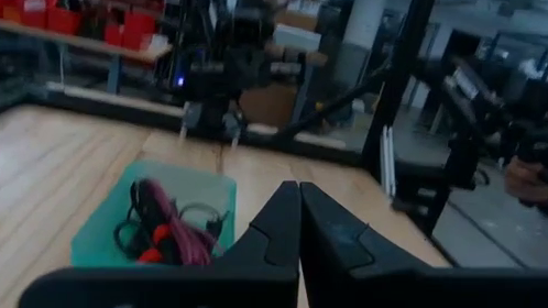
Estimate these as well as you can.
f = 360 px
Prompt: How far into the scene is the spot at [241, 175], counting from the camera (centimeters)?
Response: ~62.8 centimeters

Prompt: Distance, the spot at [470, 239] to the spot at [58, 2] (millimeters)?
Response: ~3238 millimeters

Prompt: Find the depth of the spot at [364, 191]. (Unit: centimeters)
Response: ~70.2 centimeters

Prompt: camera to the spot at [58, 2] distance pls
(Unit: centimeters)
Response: ~211.9 centimeters

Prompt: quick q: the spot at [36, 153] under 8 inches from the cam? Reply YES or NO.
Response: NO

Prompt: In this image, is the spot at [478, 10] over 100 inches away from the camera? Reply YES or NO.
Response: YES

